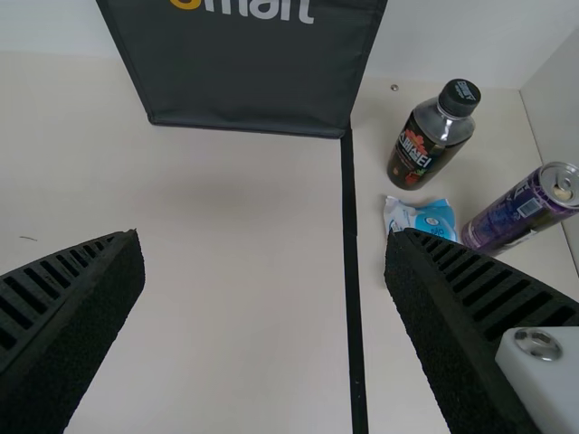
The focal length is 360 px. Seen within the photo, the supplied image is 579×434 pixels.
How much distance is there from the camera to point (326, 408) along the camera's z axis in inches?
15.08

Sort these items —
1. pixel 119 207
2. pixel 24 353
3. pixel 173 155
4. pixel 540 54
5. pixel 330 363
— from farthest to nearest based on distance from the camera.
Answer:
pixel 540 54
pixel 173 155
pixel 119 207
pixel 330 363
pixel 24 353

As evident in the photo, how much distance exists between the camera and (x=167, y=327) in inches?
15.94

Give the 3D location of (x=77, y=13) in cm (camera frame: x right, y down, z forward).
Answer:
(-30.4, -29.1, 50.2)

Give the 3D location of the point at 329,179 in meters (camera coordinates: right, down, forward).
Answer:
(0.056, -0.053, 0.505)

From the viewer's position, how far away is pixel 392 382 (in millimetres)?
400

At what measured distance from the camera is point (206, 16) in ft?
1.212

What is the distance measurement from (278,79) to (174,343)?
33.8 cm

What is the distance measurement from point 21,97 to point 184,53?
0.982 ft

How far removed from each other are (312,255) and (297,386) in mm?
154

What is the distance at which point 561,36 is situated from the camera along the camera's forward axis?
52.1cm

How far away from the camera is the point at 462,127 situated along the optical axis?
0.398 m

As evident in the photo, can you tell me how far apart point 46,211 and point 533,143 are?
2.366ft

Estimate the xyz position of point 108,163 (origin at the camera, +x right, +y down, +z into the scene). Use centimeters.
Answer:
(-25.1, -7.4, 48.7)

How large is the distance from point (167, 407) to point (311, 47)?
1.390 feet

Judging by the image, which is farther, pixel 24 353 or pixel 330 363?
pixel 330 363

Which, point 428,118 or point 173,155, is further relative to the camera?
point 173,155

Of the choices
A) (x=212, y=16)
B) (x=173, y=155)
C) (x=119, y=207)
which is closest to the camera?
(x=212, y=16)

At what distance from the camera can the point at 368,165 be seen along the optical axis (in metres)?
0.523

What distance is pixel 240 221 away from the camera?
0.466m

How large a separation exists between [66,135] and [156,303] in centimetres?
28.5

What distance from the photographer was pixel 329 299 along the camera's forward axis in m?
0.433
